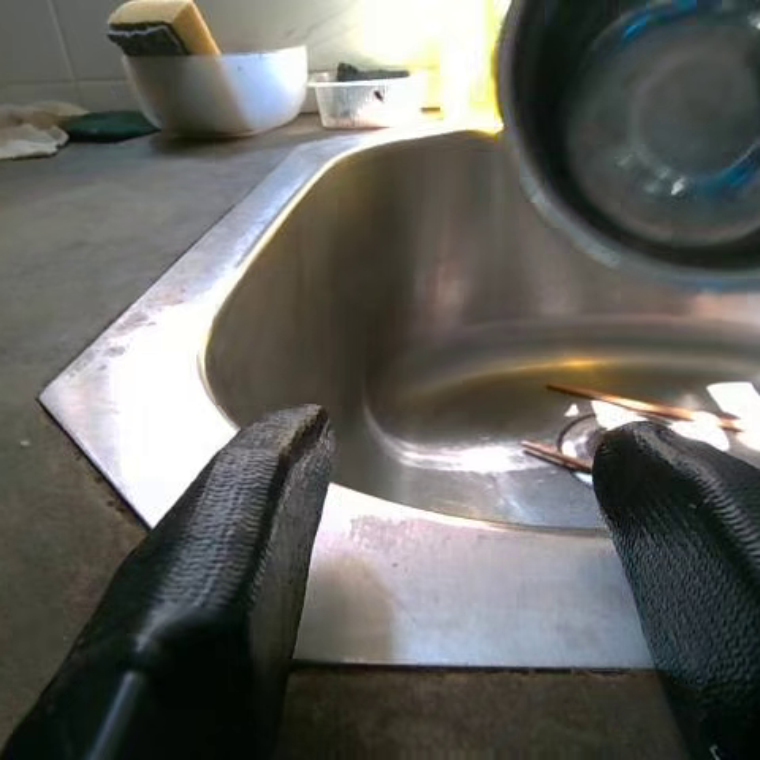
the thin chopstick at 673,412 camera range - 492 mm
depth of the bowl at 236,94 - 435 mm
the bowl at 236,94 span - 115 mm
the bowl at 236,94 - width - 51 mm
